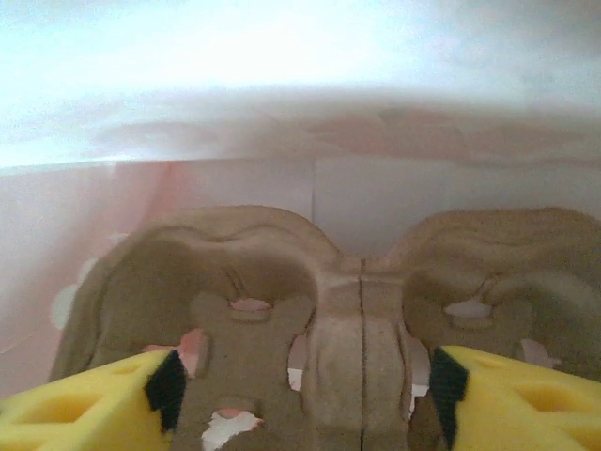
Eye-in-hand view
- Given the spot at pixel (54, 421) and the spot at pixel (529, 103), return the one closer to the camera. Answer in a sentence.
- Of the spot at pixel (54, 421) and the spot at pixel (529, 103), the camera is closer to the spot at pixel (54, 421).
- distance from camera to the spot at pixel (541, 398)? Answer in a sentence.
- Relative to the camera, the spot at pixel (541, 398) sits at a depth of 7.1cm.
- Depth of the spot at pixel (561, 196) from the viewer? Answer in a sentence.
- The range from the camera to the spot at pixel (561, 196) is 15.6cm.
